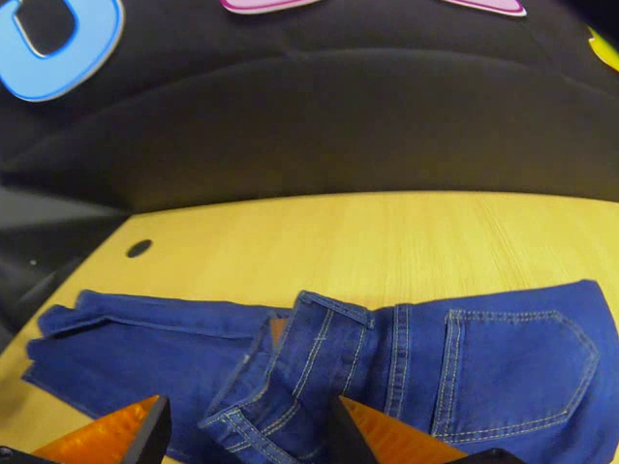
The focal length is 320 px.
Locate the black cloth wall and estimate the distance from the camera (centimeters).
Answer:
[313,125], 37.8 centimeters

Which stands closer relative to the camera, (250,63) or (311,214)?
(250,63)

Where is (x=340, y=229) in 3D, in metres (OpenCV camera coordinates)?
(0.040, -0.005, 0.395)

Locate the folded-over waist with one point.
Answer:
(284, 386)

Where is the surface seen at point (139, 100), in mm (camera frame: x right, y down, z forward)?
(-218, -221, 351)

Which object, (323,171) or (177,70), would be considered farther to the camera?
(323,171)

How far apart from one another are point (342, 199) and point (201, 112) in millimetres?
242

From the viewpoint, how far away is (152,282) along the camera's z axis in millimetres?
377

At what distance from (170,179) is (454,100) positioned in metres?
0.46

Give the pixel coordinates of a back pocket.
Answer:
(521,372)

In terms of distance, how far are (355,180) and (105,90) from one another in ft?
1.29

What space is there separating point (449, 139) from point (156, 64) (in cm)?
38.0

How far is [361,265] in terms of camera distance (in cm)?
32.9

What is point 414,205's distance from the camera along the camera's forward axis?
41.0 centimetres

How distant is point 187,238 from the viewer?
1.482 ft

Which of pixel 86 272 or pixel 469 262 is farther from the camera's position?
pixel 86 272

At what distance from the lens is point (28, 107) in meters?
0.33

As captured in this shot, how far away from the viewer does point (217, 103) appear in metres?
0.36

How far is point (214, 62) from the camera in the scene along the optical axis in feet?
1.02

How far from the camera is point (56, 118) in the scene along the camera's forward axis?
1.185 ft
